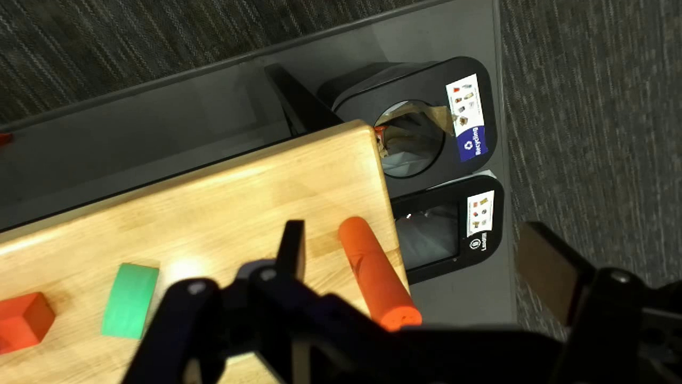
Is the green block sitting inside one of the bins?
No, it's on the table.

Please tell me the depth of point <344, 132> as seen from the camera. (Unit: inches) A rough figure will do.
approx. 16 inches

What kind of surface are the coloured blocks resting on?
They are resting on a light-coloured wooden tabletop.

How far away does the red block at <27, 320> sit from the point where this was shot (inches)? A rough figure will do.
approx. 14 inches

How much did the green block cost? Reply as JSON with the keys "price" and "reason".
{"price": null, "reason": "The photo can't show what the block cost."}

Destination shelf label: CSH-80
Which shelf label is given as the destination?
The destination shelf label is CSH-80.

